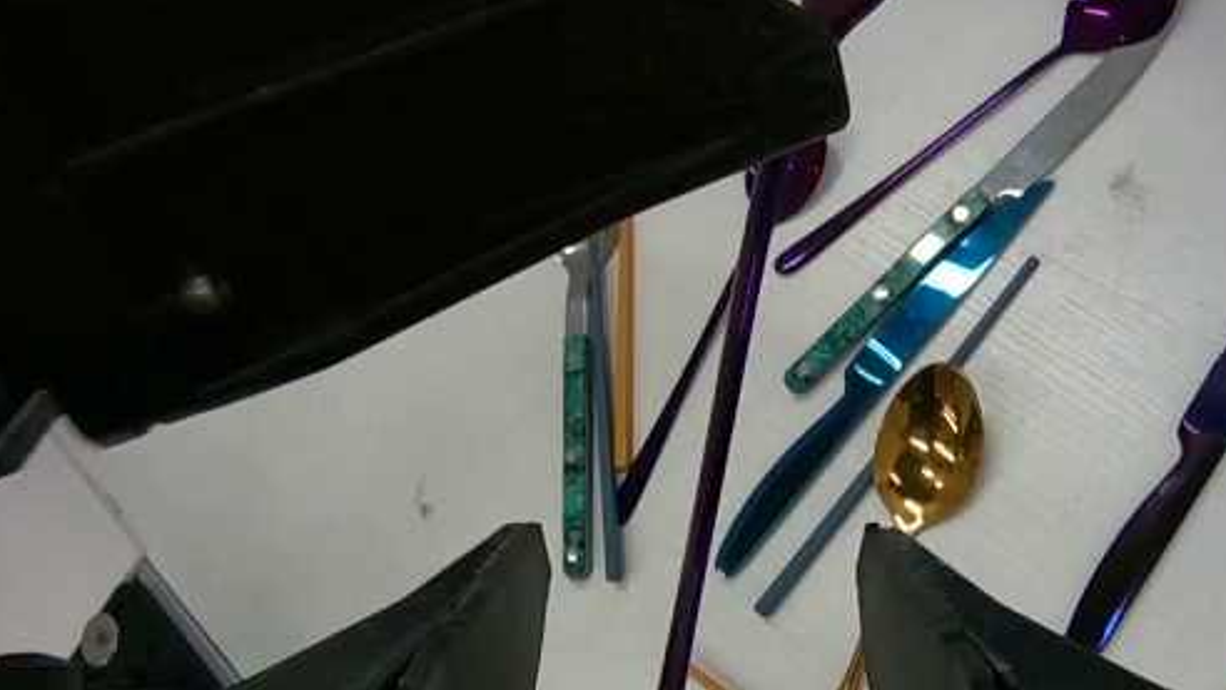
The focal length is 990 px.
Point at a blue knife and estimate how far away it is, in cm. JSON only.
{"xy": [923, 312], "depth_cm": 41.2}
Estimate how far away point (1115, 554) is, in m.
0.366
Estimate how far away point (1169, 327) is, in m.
0.376
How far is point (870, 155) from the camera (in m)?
0.439
